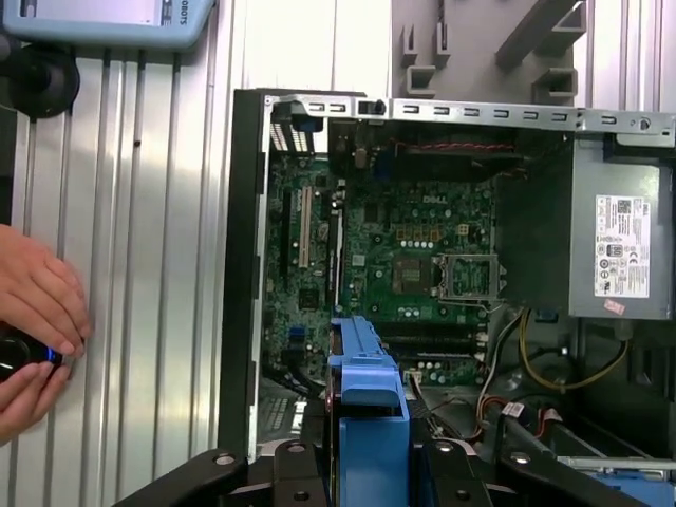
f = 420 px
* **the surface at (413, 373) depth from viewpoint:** 0.43 m
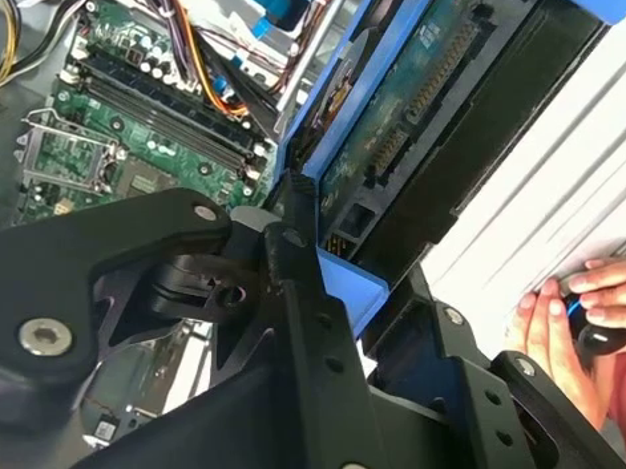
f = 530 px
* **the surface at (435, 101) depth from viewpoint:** 0.11 m
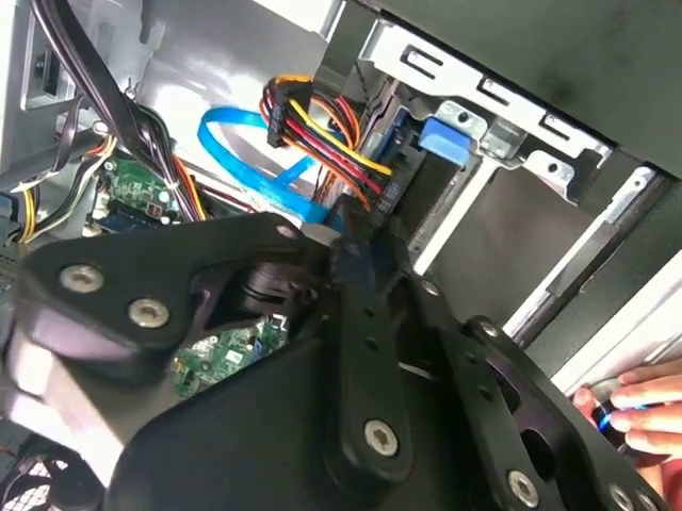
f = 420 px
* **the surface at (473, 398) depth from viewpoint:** 0.08 m
